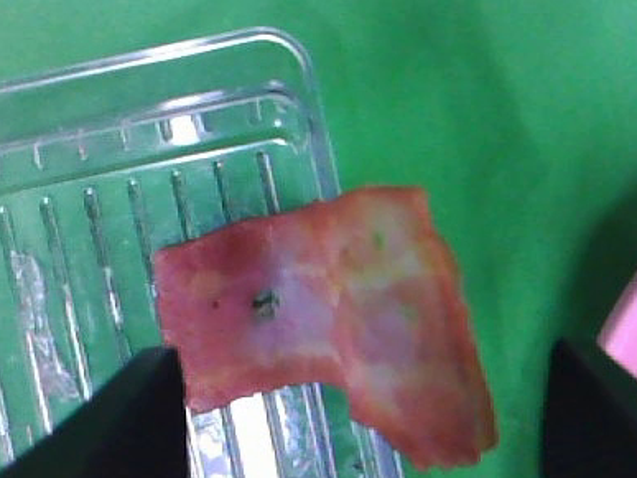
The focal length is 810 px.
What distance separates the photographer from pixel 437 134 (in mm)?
208

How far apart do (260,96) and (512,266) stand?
0.08 metres

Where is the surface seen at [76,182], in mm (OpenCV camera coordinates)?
(-61, -15, 210)

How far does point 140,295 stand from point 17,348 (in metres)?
0.03

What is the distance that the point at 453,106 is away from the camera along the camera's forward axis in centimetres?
20.7

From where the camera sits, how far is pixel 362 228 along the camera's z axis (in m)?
0.13

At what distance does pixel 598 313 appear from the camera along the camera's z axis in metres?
0.21

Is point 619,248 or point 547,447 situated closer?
point 547,447

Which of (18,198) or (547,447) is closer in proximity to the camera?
(547,447)

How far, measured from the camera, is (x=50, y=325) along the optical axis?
0.696 feet

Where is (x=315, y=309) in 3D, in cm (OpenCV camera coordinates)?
(-0.1, 1.8, 20.7)

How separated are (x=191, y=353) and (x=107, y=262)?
0.03 metres

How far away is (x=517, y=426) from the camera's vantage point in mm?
211

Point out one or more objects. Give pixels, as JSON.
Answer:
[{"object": "bacon", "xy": [326, 317]}]

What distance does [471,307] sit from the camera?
0.21m

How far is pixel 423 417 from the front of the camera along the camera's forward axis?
0.418 feet

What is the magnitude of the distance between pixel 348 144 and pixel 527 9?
5.8cm
